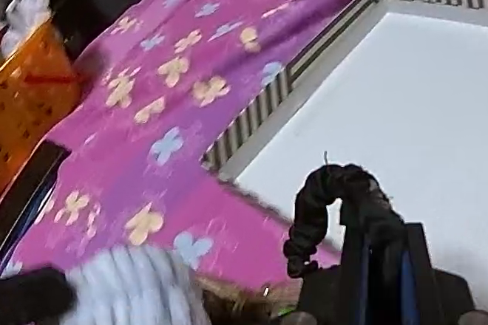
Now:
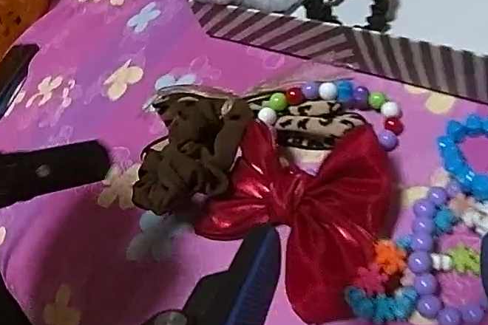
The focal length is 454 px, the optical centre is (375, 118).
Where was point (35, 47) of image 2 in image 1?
[64, 150]
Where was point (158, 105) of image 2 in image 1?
hidden
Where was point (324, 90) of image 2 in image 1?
hidden
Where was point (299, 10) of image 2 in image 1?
hidden
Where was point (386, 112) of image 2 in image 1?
out of view
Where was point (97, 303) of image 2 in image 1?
out of view
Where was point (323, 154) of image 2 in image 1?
out of view
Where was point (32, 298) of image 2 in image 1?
out of view
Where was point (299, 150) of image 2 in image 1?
out of view
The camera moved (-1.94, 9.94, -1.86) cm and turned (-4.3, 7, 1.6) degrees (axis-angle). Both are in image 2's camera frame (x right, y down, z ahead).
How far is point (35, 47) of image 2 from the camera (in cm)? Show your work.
Match in image 1: (64, 150)
Lens distortion: too large to triangulate
Estimated depth: about 40.8 cm
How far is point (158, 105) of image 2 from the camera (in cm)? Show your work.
Match in image 1: hidden, so can't triangulate
Estimated depth: about 25.6 cm
